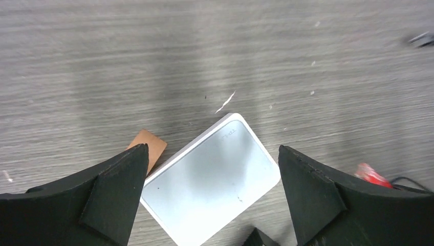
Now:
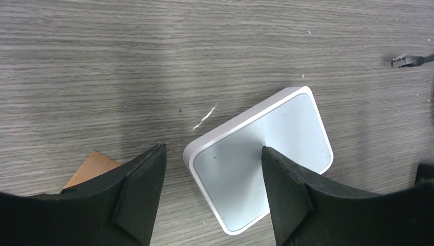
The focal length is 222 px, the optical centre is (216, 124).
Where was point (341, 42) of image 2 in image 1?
[350, 30]
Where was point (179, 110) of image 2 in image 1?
[205, 97]
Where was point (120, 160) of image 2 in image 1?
[161, 136]
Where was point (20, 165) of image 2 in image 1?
[95, 139]
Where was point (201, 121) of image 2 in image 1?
[223, 105]
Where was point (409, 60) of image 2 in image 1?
[430, 39]
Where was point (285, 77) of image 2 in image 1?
[295, 65]
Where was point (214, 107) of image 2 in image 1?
[233, 94]
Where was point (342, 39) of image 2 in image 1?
[351, 27]
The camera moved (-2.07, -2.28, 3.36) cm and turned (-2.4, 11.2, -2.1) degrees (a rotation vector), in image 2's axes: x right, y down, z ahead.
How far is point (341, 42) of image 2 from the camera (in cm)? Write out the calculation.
Same point in image 1: (350, 30)
Lens distortion: small
Without the rotation = (350, 30) rotated by (2.4, -11.2, 2.1) degrees = (301, 32)
Shift in x = 301 - 341 = -40 px
Pixels from centre = 301 - 216 = 85 px
Depth = (focal length * move right - pixels from centre * move ahead) / shift = (222 * (-2.07) - 85 * 3.36) / (-40) = (-459.54 - 285.6) / (-40) = -745.14 / (-40) = 18.6 cm
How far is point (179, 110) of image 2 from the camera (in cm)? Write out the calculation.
Same point in image 1: (205, 97)
Lens distortion: small
Without the rotation = (205, 97) rotated by (2.4, -11.2, 2.1) degrees = (162, 85)
Shift in y = 85 - 110 = -25 px
Pixels from centre = 85 - 124 = -39 px
Depth = (focal length * move down - pixels from centre * move ahead) / shift = (222 * (-2.28) - (-39) * 3.36) / (-25) = (-506.16 - (-131.04)) / (-25) = -375.12 / (-25) = 15.0 cm
